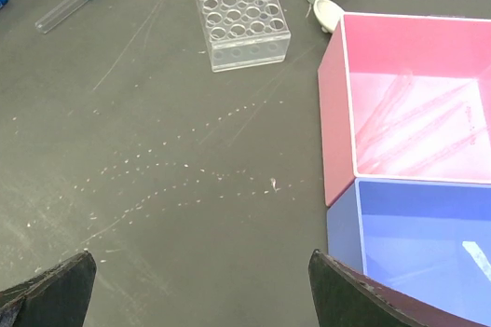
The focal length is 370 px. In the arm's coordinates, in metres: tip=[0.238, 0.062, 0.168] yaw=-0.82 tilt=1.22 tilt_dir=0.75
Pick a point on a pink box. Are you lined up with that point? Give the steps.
Pink box: at (414, 88)
Going straight down, the gripper lands at: (199, 305)
Offset right in the image: about 0.210 m
Offset up in the image: about 0.209 m
Image right, in the arm's axes = (cos(yaw), sin(yaw)) = (cos(-0.82), sin(-0.82)) = (0.682, -0.731)
Image up, in the arm's axes = (-sin(yaw), cos(yaw)) = (0.731, 0.682)
Move = offset right * image right + offset up * image up = 0.210 * (0.682, -0.731) + 0.209 * (0.731, 0.682) = (0.296, -0.011) m
Target = tip + move = (0.238, 0.062) + (0.296, -0.011) = (0.534, 0.051) m
Distance to move = sqrt(0.296^2 + (-0.011)^2) = 0.296 m
Lined up (within 0.02 m)? 0.296 >= 0.02, so no
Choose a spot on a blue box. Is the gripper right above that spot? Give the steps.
Blue box: at (430, 239)
Going straight down, the gripper lands at: (199, 305)
Offset right in the image: about 0.198 m
Offset up in the image: about 0.054 m
Image right, in the arm's axes = (cos(yaw), sin(yaw)) = (cos(-0.82), sin(-0.82)) = (0.682, -0.731)
Image up, in the arm's axes = (-sin(yaw), cos(yaw)) = (0.731, 0.682)
Move = offset right * image right + offset up * image up = 0.198 * (0.682, -0.731) + 0.054 * (0.731, 0.682) = (0.175, -0.108) m
Target = tip + move = (0.238, 0.062) + (0.175, -0.108) = (0.413, -0.046) m
Distance to move = sqrt(0.175^2 + (-0.108)^2) = 0.206 m
Lined up (within 0.02 m)? 0.206 >= 0.02, so no
